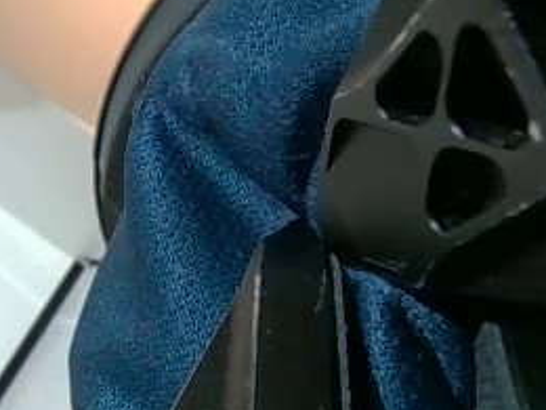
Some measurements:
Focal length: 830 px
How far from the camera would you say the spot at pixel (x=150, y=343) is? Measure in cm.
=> Close to 10.4 centimetres.
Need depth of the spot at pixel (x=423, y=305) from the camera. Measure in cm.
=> It's roughly 9.2 centimetres from the lens.
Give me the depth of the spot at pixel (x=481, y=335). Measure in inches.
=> 3.5 inches, roughly.
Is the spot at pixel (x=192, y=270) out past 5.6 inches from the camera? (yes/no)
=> No.
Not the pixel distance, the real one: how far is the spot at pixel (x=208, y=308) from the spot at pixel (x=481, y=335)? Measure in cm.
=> Roughly 3.3 centimetres.
